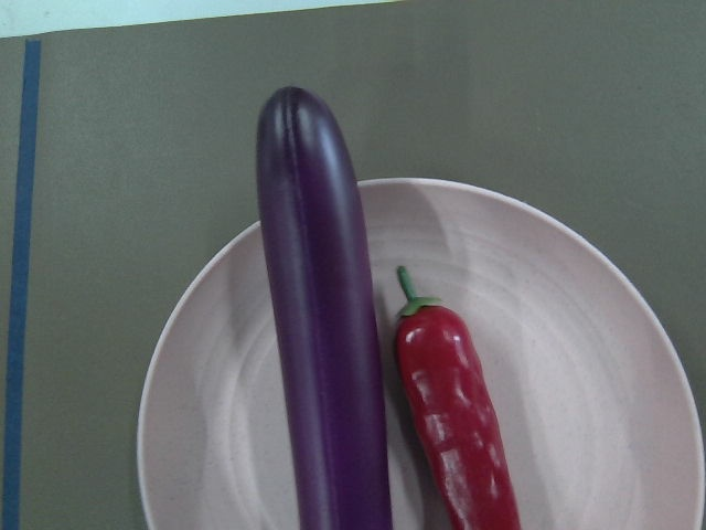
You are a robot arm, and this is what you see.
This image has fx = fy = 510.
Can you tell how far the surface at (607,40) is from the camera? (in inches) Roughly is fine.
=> 9in
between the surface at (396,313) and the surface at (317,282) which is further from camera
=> The surface at (396,313)
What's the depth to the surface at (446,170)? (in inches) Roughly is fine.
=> 10in
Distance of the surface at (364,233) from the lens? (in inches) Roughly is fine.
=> 8in
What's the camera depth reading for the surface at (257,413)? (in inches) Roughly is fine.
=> 9in
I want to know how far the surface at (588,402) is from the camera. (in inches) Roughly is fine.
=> 9in
